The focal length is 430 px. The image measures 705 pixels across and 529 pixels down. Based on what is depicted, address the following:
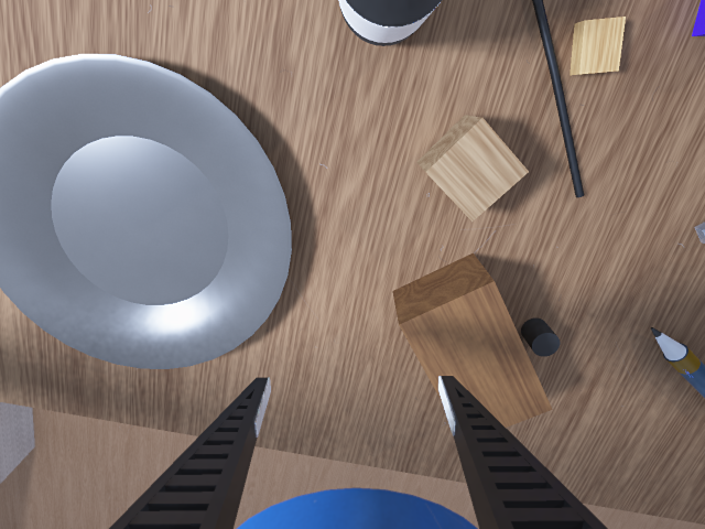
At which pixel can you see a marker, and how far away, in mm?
[682, 360], 275 mm

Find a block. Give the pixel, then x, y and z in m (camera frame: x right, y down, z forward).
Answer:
(470, 339), at (0.066, 0.042, 0.237)

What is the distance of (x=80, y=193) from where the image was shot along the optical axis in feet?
0.82

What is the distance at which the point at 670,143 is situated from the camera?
0.24 meters

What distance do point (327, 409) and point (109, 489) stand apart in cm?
160.2

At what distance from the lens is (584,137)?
0.24 m

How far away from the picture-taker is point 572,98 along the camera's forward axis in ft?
0.76

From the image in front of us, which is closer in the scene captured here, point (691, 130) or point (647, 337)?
point (691, 130)

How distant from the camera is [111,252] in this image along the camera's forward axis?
0.866 feet

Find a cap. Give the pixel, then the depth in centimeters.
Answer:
(540, 337), 26.5 centimeters

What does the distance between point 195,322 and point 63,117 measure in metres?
0.14

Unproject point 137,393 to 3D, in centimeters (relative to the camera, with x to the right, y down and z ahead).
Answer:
(-15.5, 9.3, 30.7)

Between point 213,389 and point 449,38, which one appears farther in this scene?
point 213,389

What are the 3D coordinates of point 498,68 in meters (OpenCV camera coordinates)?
(0.078, -0.105, 0.228)

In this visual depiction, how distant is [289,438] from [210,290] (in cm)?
13.2

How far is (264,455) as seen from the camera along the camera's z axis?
143.0 centimetres

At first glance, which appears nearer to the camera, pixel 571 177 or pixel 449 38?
pixel 449 38

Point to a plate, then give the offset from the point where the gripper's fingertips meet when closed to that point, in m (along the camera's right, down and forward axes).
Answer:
(136, 213), offset (-0.130, -0.076, 0.093)

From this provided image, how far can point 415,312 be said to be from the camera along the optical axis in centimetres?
23.7

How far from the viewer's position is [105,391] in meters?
0.31

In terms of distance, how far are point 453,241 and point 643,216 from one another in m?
0.11
